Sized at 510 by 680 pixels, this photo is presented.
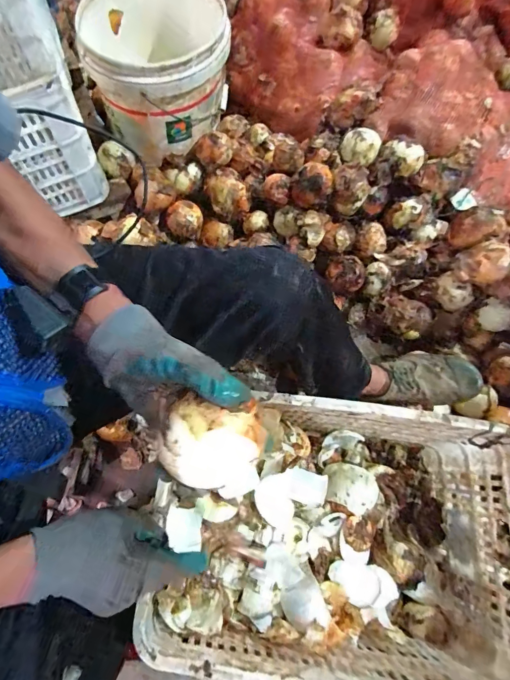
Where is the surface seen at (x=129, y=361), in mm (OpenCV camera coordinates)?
(-117, 20, 320)

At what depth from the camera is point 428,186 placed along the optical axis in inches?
33.72

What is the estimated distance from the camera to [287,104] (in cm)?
96.9

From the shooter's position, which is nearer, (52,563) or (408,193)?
(52,563)

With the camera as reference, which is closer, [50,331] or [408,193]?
[50,331]

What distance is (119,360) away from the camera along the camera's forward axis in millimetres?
323

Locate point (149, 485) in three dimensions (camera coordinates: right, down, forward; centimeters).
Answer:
(-23.4, 31.6, 76.3)

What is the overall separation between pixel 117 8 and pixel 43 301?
2.683ft

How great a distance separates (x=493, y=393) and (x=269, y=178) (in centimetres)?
65.6

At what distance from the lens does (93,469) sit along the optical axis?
0.735 m

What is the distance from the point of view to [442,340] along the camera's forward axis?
35.82 inches

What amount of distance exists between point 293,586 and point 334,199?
0.722 meters

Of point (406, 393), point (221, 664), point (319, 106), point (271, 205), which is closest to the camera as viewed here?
point (221, 664)

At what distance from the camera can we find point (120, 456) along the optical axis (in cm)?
76.3

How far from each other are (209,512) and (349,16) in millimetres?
1141

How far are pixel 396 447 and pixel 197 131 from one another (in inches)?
32.51

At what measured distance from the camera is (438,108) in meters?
0.890

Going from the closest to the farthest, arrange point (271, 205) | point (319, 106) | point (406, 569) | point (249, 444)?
1. point (249, 444)
2. point (406, 569)
3. point (271, 205)
4. point (319, 106)

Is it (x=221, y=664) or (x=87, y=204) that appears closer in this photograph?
(x=221, y=664)

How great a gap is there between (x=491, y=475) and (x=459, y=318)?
1.216 ft

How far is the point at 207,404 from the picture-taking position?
29.8 centimetres

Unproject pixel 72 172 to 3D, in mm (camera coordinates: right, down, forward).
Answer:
(-380, -344, 714)

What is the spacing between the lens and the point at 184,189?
89.0 centimetres
